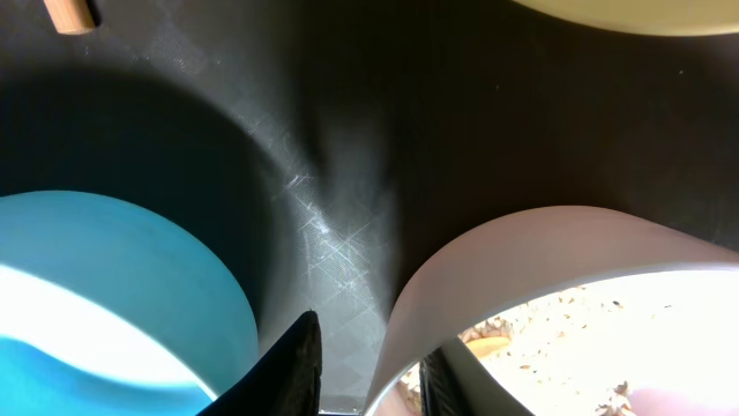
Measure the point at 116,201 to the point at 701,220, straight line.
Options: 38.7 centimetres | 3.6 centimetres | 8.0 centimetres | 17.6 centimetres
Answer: 17.6 centimetres
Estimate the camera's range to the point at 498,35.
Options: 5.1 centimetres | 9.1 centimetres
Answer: 9.1 centimetres
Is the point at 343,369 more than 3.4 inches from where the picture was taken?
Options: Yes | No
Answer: Yes
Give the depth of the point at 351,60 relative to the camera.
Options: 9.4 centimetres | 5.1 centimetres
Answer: 9.4 centimetres
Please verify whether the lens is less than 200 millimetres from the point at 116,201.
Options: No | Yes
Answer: Yes
